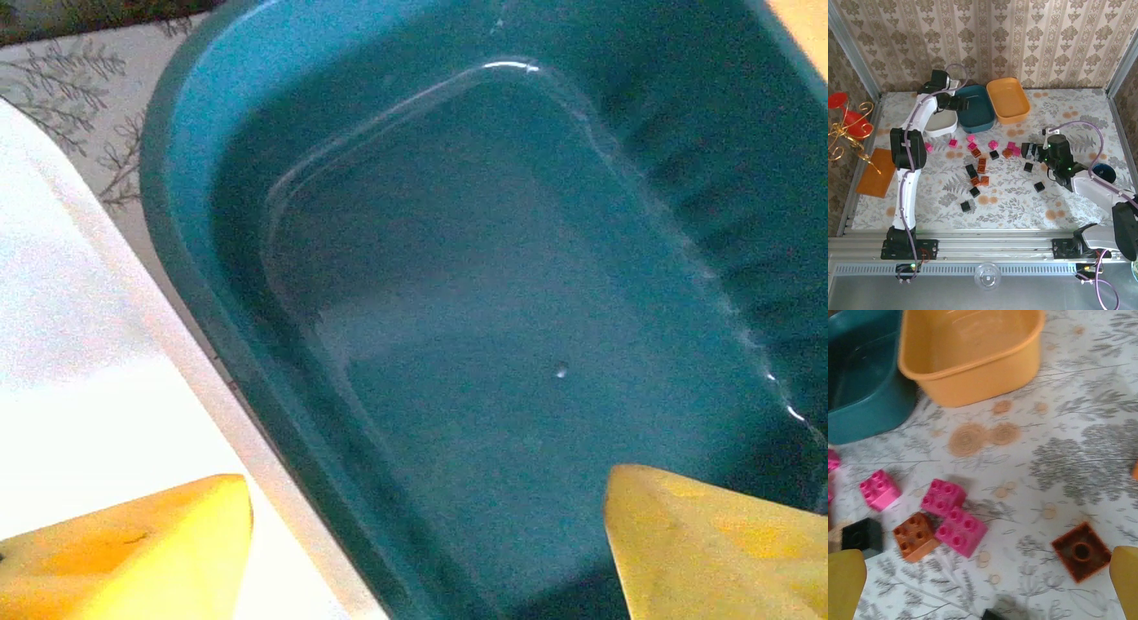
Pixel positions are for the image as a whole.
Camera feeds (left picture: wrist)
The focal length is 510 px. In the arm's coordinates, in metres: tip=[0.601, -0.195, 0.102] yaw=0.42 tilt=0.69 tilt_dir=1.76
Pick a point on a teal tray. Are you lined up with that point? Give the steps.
Teal tray: at (518, 363)
Spot straight below the gripper: (388, 466)
Error right in the picture ≈ 0.045 m
Error up in the picture ≈ 0.031 m
Picture right, in the arm's axes = (cos(yaw), sin(yaw)) = (cos(0.42), sin(0.42)) = (0.913, 0.408)
Picture up, in the arm's axes = (-sin(yaw), cos(yaw)) = (-0.408, 0.913)
Move = error right × picture right + error up × picture up = 0.045 × (0.913, 0.408) + 0.031 × (-0.408, 0.913) = (0.028, 0.047) m
Goal = tip + move = (0.601, -0.195) + (0.028, 0.047) = (0.629, -0.148) m
Length of the move = √(0.028² + 0.047²) = 0.055 m
Lined up (within 0.02 m)? 0.055 ≥ 0.02, so no
